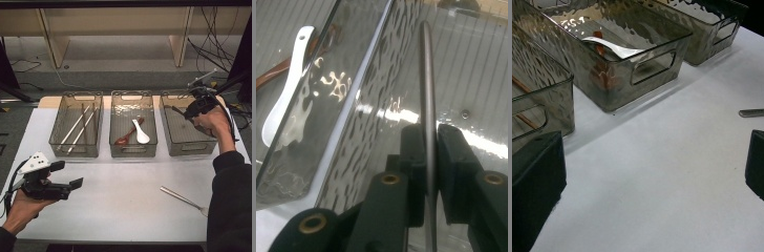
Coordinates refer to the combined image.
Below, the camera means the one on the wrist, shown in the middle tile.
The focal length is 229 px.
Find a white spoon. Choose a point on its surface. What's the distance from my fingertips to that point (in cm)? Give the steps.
Where the fingertips would meet: at (427, 139), depth ~ 11.2 cm
White spoon: at (289, 79), depth ~ 22.5 cm
Forward = object depth - fingertip depth = 22.5 - 11.2 = 11.3 cm
Right of the fingertips ~ -12.7 cm
Down from the fingertips ~ -5.3 cm
Total distance = sqrt(forward**2 + right**2 + down**2) = sqrt(11.3**2 + (-12.7)**2 + (-5.3)**2) = 17.8 cm
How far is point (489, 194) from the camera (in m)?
0.06
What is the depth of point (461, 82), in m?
0.22
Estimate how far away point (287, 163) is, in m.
0.17
